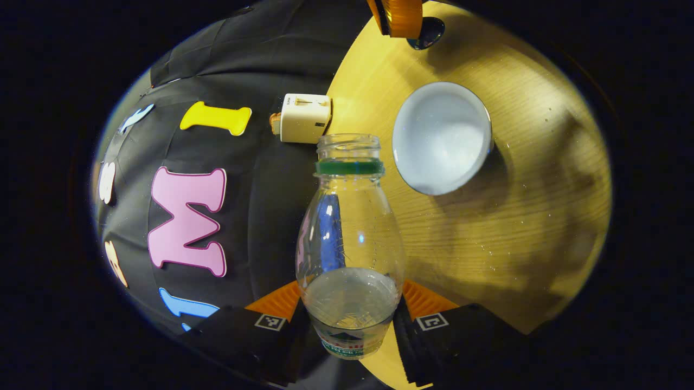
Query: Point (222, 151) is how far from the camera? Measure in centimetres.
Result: 46.3
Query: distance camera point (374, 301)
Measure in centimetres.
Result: 7.3
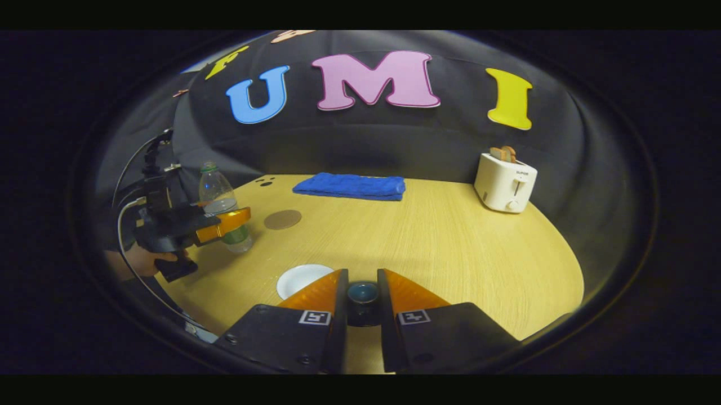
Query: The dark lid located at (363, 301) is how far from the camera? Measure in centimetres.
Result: 10.5
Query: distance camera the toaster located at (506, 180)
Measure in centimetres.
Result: 33.8
